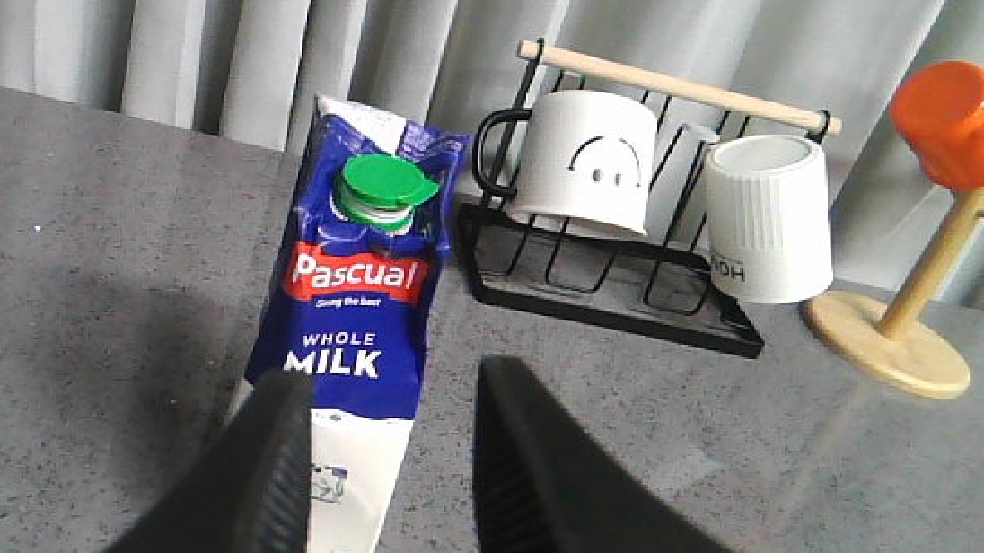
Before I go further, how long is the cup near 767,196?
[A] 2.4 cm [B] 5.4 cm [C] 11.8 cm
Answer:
C
